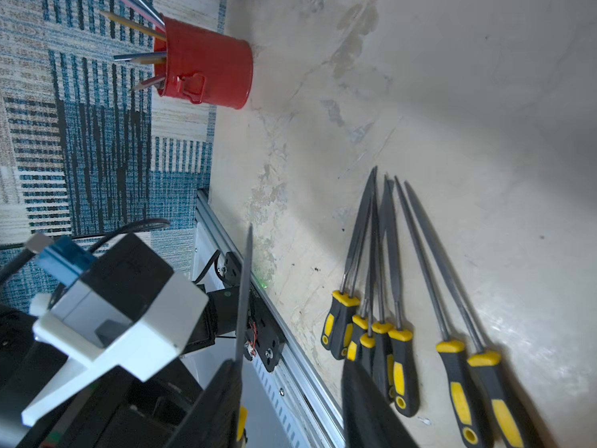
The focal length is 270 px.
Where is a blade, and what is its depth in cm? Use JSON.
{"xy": [362, 215], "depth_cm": 24.6}
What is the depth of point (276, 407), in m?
0.39
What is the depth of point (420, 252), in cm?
20.2
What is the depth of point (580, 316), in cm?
13.7
